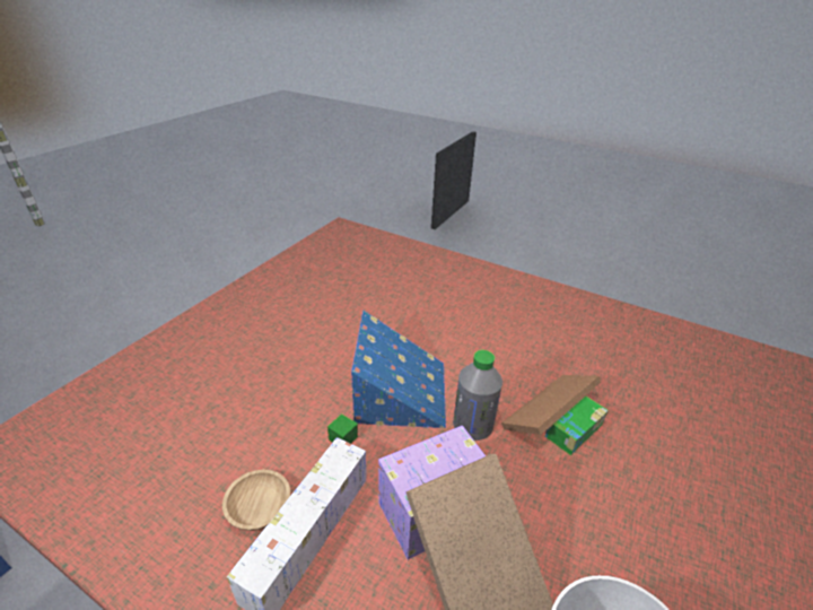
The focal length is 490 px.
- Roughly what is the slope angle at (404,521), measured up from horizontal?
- Approximately 90°.
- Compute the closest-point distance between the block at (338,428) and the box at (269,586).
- Approximately 2.9 centimetres.
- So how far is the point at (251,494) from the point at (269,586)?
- Approximately 17.1 centimetres.
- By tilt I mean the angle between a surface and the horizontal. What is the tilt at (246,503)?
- Approximately 0°.
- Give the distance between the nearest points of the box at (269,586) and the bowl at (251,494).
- Approximately 1.6 centimetres.
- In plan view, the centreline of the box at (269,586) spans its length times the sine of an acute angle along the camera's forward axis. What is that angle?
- Approximately 63°.
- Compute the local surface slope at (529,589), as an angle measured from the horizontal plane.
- Approximately 39°.
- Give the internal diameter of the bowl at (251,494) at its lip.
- Approximately 7.6 centimetres.
